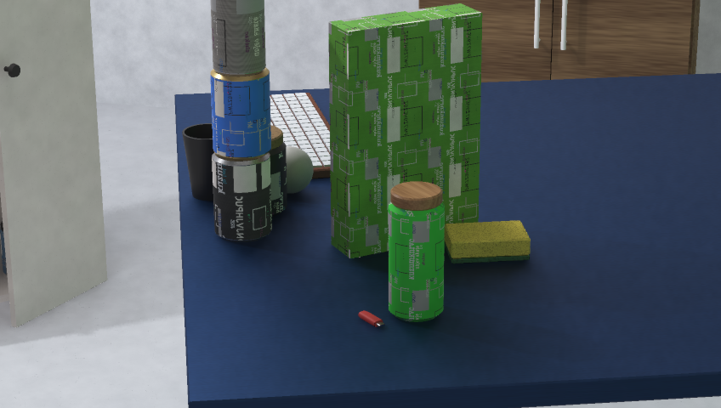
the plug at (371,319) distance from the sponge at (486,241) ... 0.23 meters.
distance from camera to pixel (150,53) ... 4.97 meters.
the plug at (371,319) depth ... 2.03 meters.
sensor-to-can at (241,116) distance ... 2.21 meters.
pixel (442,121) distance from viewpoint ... 2.21 meters.
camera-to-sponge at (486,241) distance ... 2.19 meters.
